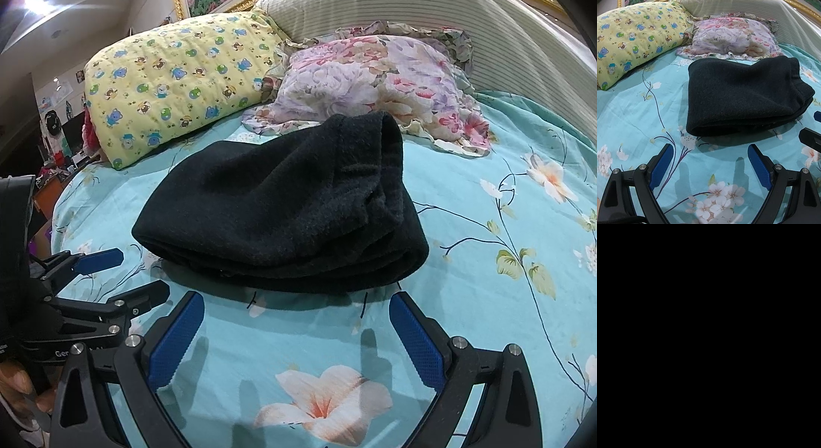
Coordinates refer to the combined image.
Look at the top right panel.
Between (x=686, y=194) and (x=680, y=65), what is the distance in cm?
33.2

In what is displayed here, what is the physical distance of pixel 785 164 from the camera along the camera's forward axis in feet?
0.362

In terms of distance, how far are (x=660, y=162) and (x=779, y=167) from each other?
10.1cm

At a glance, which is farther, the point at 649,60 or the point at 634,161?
the point at 649,60

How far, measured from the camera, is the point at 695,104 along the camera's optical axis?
0.120 m

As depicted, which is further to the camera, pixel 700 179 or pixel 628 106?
pixel 628 106

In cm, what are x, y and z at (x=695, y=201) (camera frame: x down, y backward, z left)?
(10.3, -9.0, 1.6)

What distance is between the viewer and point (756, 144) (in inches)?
5.47

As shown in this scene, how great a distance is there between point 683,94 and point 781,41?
571 millimetres

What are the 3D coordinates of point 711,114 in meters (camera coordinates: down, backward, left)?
(0.002, -0.109, -0.002)

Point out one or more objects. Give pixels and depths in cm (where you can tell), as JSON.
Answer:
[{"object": "floral ruffled pillow", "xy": [733, 39], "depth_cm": 33.0}, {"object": "yellow bear-print pillow", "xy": [631, 39]}]

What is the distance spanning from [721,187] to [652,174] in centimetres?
8.2

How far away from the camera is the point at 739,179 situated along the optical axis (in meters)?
0.106

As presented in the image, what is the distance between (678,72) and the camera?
0.922ft

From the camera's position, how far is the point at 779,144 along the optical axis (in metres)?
0.135

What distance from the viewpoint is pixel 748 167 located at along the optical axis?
0.383 feet

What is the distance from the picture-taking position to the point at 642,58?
0.890ft

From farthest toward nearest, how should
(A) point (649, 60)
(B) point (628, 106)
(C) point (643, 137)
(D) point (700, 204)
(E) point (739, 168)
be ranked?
(A) point (649, 60), (B) point (628, 106), (C) point (643, 137), (E) point (739, 168), (D) point (700, 204)
